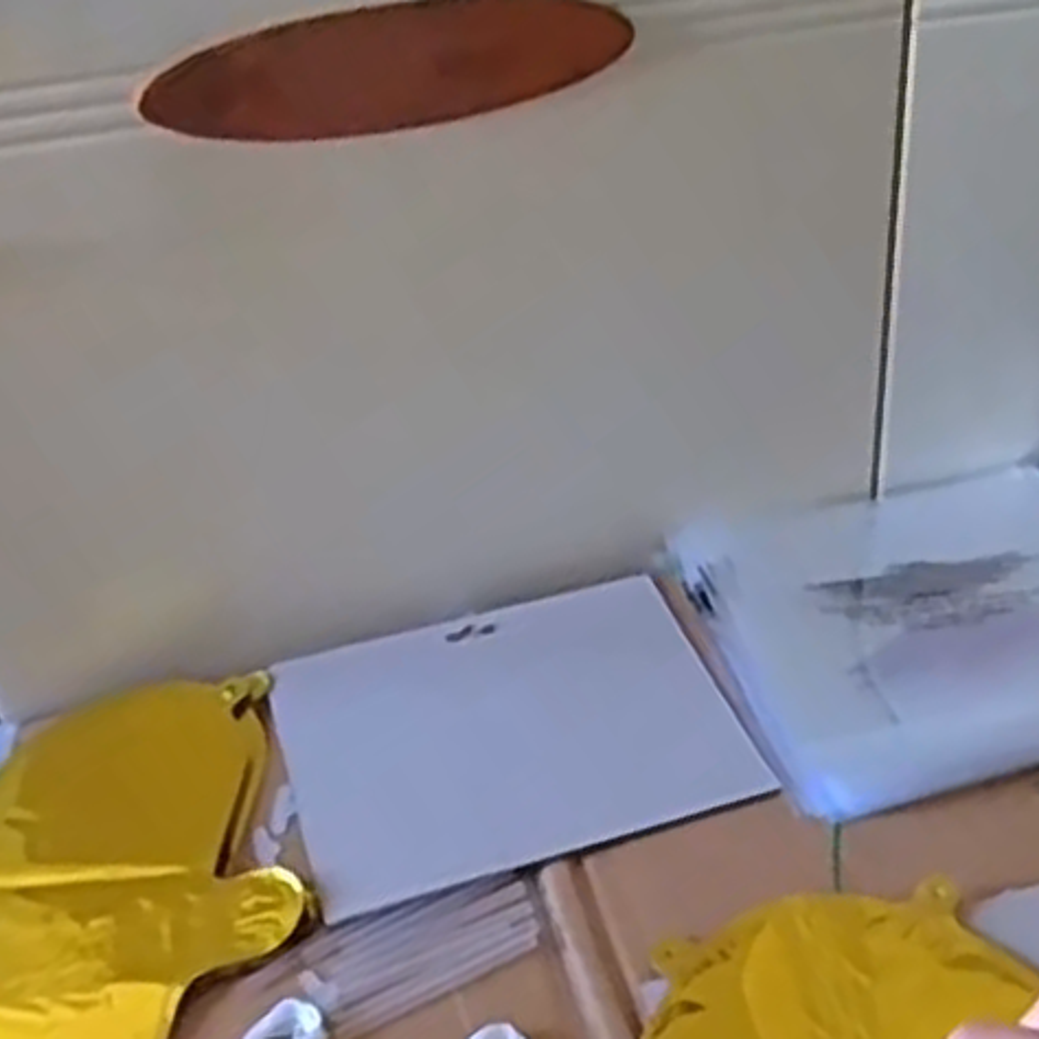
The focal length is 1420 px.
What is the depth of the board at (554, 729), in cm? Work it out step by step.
Endpoints: (291, 797), (709, 674)
Real size ≈ 19.7 cm
Apparent size = √((709 - 291)² + (797 - 674)²) = 436 px
Depth = focal length × real size / apparent size = 1420 × 19.7 / 436 = 64.2 cm
